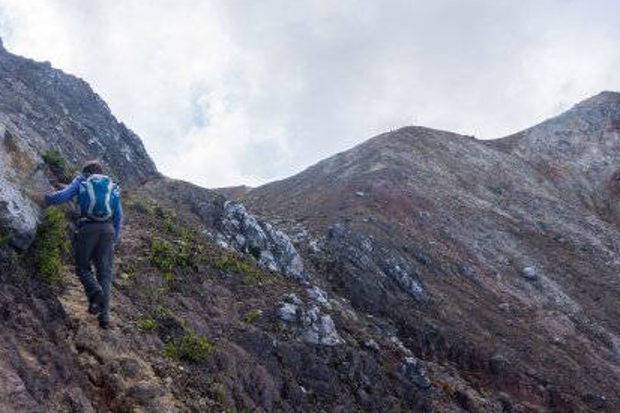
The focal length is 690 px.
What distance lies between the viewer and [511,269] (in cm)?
2577

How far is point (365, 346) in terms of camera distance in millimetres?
12428

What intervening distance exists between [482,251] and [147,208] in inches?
634

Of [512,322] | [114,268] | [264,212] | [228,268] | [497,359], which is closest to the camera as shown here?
[114,268]

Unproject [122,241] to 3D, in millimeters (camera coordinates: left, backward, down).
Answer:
(2975, -11021, 548)

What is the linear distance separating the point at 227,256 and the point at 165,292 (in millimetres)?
3043

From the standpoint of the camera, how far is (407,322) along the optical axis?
17.7 meters

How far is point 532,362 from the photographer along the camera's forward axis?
1822 cm

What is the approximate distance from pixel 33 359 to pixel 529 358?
14.8 m

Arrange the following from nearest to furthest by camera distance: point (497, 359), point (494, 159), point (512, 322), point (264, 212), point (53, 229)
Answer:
point (53, 229), point (497, 359), point (512, 322), point (264, 212), point (494, 159)

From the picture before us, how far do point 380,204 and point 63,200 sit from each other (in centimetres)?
1906

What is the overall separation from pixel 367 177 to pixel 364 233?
8.16 m

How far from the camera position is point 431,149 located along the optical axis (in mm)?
37951

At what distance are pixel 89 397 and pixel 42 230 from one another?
210 cm

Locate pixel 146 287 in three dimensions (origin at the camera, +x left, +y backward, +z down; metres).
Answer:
(2.34, -9.96, 1.16)

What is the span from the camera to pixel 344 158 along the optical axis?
37.5 m

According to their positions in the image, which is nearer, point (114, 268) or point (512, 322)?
point (114, 268)

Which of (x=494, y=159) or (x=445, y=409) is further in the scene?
(x=494, y=159)

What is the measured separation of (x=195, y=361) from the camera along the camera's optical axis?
8575mm

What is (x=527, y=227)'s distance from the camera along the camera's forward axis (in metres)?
31.0

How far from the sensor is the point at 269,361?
32.4ft

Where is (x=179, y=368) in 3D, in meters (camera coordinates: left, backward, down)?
(1.54, -8.22, 1.92)
